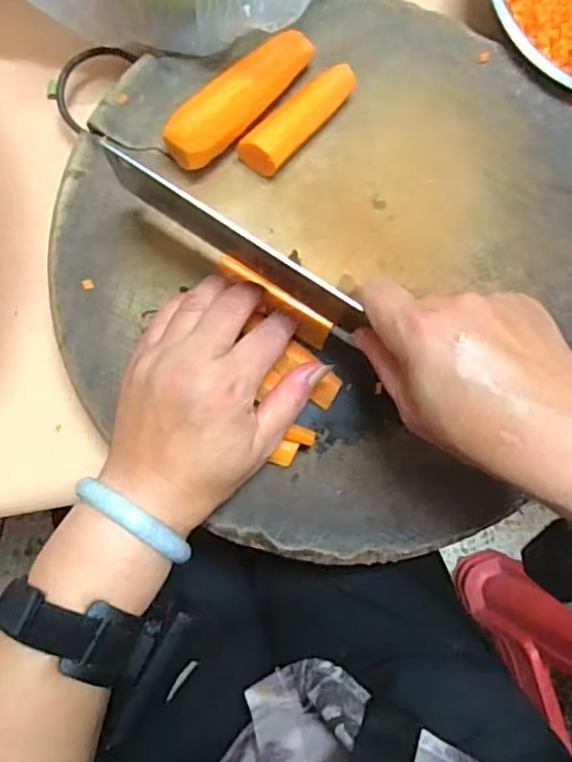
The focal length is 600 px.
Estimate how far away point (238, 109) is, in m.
0.35
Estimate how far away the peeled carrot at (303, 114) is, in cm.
37.0
